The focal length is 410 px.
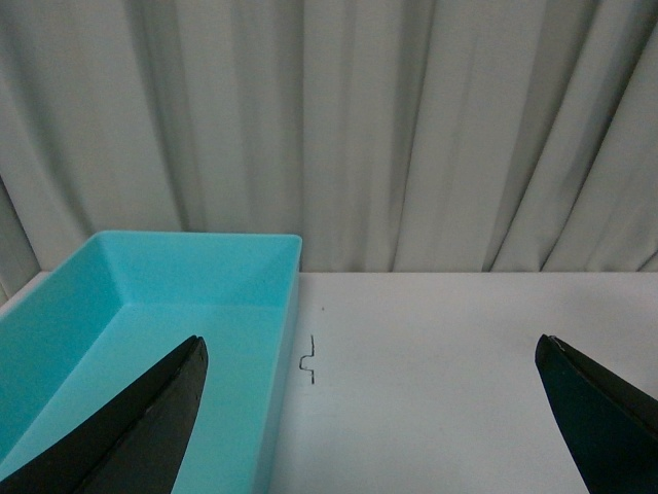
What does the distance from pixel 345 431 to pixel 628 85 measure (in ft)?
1.552

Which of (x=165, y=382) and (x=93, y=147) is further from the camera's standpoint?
(x=93, y=147)

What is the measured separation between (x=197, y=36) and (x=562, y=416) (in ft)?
1.465

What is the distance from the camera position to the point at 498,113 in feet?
1.488

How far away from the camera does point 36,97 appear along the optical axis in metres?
0.456

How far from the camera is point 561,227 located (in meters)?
0.562

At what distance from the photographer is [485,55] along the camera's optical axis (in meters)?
0.417

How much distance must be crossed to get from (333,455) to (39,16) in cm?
51.3

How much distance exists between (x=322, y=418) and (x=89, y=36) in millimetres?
441

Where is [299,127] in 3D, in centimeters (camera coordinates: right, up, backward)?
(-3.3, 14.4, -47.1)

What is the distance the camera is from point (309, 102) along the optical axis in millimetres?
443

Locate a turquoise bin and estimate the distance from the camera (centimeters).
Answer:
(154, 309), 51.1 centimeters

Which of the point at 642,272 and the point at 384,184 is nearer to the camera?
the point at 384,184

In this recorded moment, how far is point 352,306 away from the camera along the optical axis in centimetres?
52.7

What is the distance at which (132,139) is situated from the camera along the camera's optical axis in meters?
0.468

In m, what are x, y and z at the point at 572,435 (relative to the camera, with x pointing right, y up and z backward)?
(0.053, -0.040, -0.088)

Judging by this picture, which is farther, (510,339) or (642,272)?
(642,272)

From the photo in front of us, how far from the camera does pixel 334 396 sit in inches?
15.96
